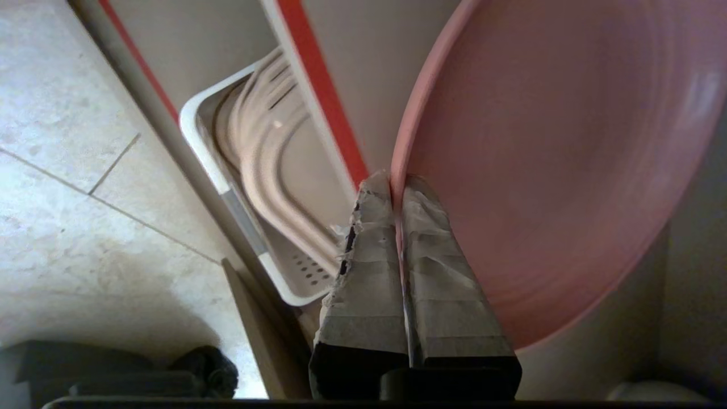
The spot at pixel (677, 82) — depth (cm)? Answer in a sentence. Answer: The camera is separated from the spot at pixel (677, 82) by 17.8 cm.
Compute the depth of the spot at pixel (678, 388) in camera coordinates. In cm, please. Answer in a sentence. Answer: The image puts the spot at pixel (678, 388) at a depth of 38.8 cm.
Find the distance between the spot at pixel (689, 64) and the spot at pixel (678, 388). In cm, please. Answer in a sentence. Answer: The real-world distance between the spot at pixel (689, 64) and the spot at pixel (678, 388) is approximately 38.1 cm.
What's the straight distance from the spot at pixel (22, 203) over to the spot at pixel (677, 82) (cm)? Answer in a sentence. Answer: The spot at pixel (677, 82) lies at a distance from the spot at pixel (22, 203) of about 70.0 cm.
